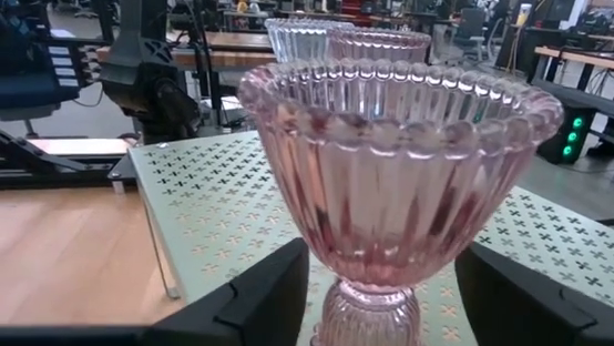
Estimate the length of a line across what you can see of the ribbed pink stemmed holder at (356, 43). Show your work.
True size ≈ 6.5 cm
Edge pixels: (327, 41), (428, 46)
Size in pixels = sqrt((428 - 327)^2 + (46 - 41)^2) = 101 px
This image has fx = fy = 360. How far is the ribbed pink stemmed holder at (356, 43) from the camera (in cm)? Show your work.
Distance from the camera = focal length * true size / size in pixels = 360 * 6.5 / 101 = 23.2 cm
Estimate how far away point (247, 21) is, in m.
2.141
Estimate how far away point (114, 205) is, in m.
0.438
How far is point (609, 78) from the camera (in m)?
3.321
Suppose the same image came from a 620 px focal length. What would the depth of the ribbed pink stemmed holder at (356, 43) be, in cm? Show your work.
Distance from the camera = focal length * true size / size in pixels = 620 * 6.5 / 101 = 39.9 cm
